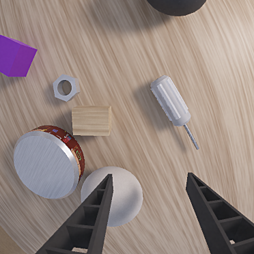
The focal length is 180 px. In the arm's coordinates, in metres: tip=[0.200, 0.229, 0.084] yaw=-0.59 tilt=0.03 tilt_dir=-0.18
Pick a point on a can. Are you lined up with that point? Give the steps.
Can: at (49, 162)
Where the gripper would land: (144, 149)
Offset right in the image ≈ -0.101 m
Offset up in the image ≈ -0.002 m
Image right, in the arm's axes = (cos(yaw), sin(yaw)) = (cos(-0.59), sin(-0.59)) = (0.831, -0.556)
Image up, in the arm's axes = (-sin(yaw), cos(yaw)) = (0.556, 0.831)
Move = offset right × image right + offset up × image up = -0.101 × (0.831, -0.556) + (-0.002) × (0.556, 0.831) = (-0.085, 0.054) m
New position = tip + move = (0.200, 0.229) + (-0.085, 0.054) = (0.115, 0.283) m
Distance to move = √((-0.085)² + 0.054²) = 0.101 m
Lined up (within 0.02 m)? 0.101 ≥ 0.02, so no
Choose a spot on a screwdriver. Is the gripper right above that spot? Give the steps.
Screwdriver: at (172, 103)
Where the gripper would land: (144, 149)
Offset right in the image ≈ 0.025 m
Offset up in the image ≈ 0.056 m
Image right, in the arm's axes = (cos(yaw), sin(yaw)) = (cos(-0.59), sin(-0.59)) = (0.831, -0.556)
Image up, in the arm's axes = (-sin(yaw), cos(yaw)) = (0.556, 0.831)
Move = offset right × image right + offset up × image up = 0.025 × (0.831, -0.556) + 0.056 × (0.556, 0.831) = (0.052, 0.033) m
New position = tip + move = (0.200, 0.229) + (0.052, 0.033) = (0.252, 0.262) m
Distance to move = √(0.052² + 0.033²) = 0.062 m
Lined up (within 0.02 m)? 0.062 ≥ 0.02, so no
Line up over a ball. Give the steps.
Ball: at (122, 194)
Where the gripper would land: (144, 149)
Offset right in the image ≈ -0.023 m
Offset up in the image ≈ -0.023 m
Image right, in the arm's axes = (cos(yaw), sin(yaw)) = (cos(-0.59), sin(-0.59)) = (0.831, -0.556)
Image up, in the arm's axes = (-sin(yaw), cos(yaw)) = (0.556, 0.831)
Move = offset right × image right + offset up × image up = -0.023 × (0.831, -0.556) + (-0.023) × (0.556, 0.831) = (-0.032, -0.006) m
New position = tip + move = (0.200, 0.229) + (-0.032, -0.006) = (0.168, 0.223) m
Distance to move = √((-0.032)² + (-0.006)²) = 0.033 m
Lined up to begin with (within 0.02 m)? 0.033 ≥ 0.02, so no
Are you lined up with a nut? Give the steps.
Nut: at (59, 87)
Where the gripper would land: (144, 149)
Offset right in the image ≈ -0.092 m
Offset up in the image ≈ 0.073 m
Image right, in the arm's axes = (cos(yaw), sin(yaw)) = (cos(-0.59), sin(-0.59)) = (0.831, -0.556)
Image up, in the arm's axes = (-sin(yaw), cos(yaw)) = (0.556, 0.831)
Move = offset right × image right + offset up × image up = -0.092 × (0.831, -0.556) + 0.073 × (0.556, 0.831) = (-0.036, 0.112) m
New position = tip + move = (0.200, 0.229) + (-0.036, 0.112) = (0.164, 0.341) m
Distance to move = √((-0.036)² + 0.112²) = 0.118 m
Lined up (within 0.02 m)? 0.118 ≥ 0.02, so no
